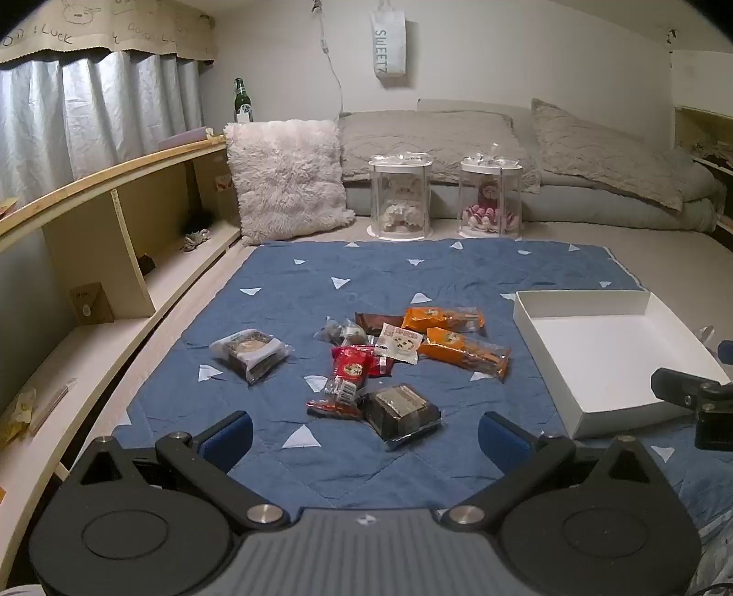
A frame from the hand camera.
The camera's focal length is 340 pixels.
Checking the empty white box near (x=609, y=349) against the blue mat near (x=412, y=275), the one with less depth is the empty white box.
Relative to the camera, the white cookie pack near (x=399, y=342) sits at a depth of 0.501 meters.
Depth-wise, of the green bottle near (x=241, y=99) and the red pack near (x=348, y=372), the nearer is the red pack.
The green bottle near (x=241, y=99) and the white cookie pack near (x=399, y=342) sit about 1.286 meters from each other.
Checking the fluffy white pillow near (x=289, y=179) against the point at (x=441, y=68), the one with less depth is the fluffy white pillow near (x=289, y=179).
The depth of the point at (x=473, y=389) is 0.422 meters.
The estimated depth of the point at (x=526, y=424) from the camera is 0.359 meters.
